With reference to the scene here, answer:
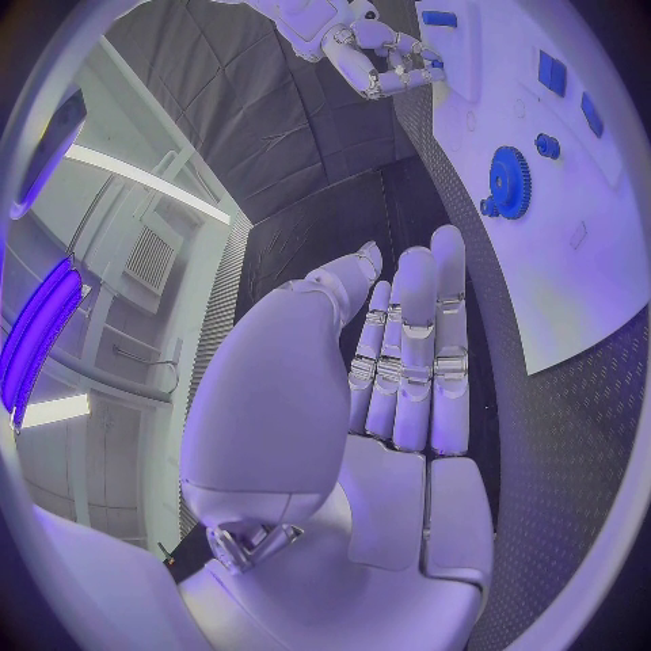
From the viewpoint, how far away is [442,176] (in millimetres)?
269

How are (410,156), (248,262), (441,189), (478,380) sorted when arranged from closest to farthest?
(441,189), (478,380), (410,156), (248,262)

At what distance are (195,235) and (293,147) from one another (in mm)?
1687

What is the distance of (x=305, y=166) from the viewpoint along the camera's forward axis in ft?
3.25

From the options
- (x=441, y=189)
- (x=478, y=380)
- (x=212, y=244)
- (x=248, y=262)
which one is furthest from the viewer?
(x=212, y=244)

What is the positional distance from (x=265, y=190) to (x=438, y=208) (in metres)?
1.10

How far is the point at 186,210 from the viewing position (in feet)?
5.29

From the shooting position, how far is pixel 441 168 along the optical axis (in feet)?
0.87

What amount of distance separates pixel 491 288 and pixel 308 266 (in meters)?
0.84

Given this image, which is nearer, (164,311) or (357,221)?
(357,221)

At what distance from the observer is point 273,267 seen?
1.05 metres

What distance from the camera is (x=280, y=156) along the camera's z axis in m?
0.93

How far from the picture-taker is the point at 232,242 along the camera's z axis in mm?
1392

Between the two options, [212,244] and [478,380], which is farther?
[212,244]

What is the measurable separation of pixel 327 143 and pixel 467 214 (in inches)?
39.46

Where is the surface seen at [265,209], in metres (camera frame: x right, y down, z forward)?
(-0.490, -0.724, 1.243)

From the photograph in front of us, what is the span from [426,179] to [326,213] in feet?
1.94

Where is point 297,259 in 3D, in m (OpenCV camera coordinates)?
(-0.175, -0.303, 0.982)

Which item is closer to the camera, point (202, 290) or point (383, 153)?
point (383, 153)

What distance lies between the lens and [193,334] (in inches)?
46.87

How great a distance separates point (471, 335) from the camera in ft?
1.68

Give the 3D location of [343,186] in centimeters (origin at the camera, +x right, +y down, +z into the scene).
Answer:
(9.1, -71.4, 102.6)

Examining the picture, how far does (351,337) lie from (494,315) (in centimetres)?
54.0
